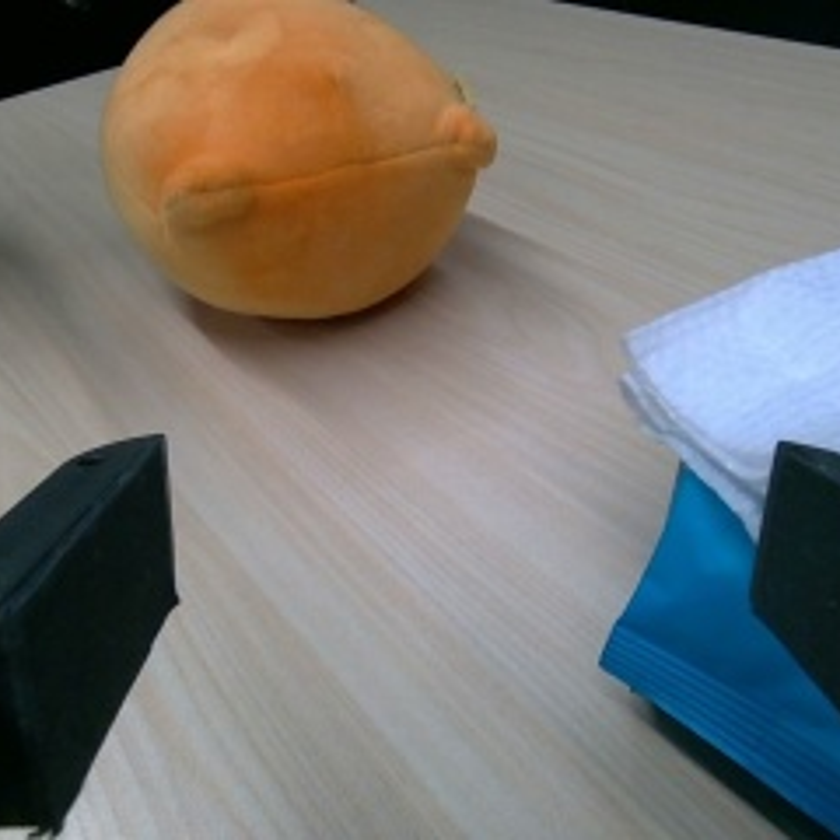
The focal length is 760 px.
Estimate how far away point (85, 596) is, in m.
0.074
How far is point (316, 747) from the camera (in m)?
0.164
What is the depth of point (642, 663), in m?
0.146
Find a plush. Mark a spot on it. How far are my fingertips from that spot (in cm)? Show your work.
Where the fingertips would meet: at (447, 464), depth ≈ 11.2 cm
Plush: at (299, 145), depth ≈ 22.6 cm
Ahead = object depth − fingertip depth = 22.6 − 11.2 = 11.4 cm
Right of the fingertips ≈ -3.5 cm
Down from the fingertips ≈ -8.8 cm
Total distance = √(ahead² + right² + down²) = √(11.4² + (-3.5)² + (-8.8)²) = 14.8 cm
